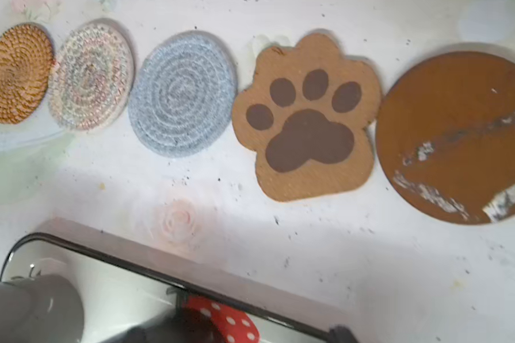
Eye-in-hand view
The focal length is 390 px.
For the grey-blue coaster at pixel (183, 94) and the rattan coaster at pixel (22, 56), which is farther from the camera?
The rattan coaster is the farther one.
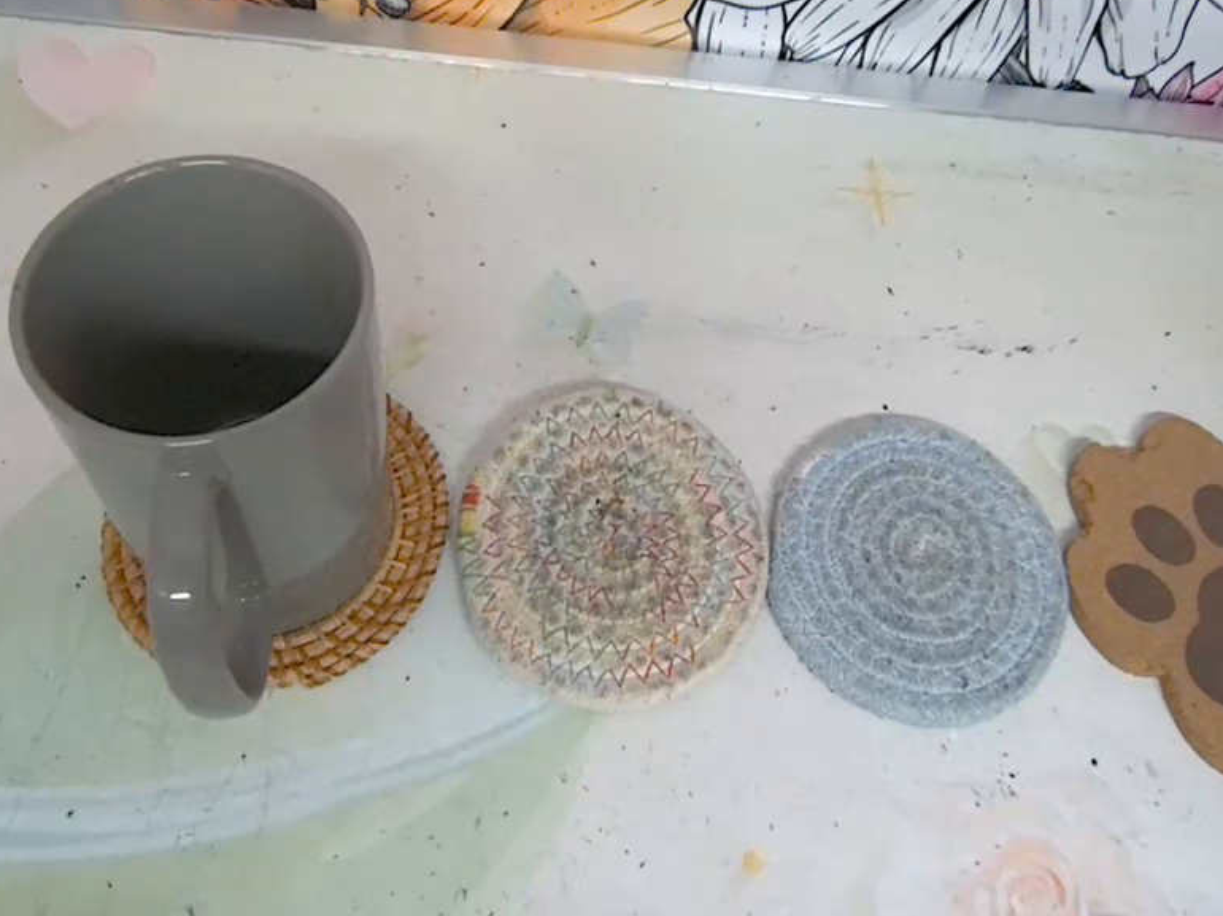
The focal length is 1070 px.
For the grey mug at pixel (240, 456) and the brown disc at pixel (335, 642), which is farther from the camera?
The brown disc is the farther one.
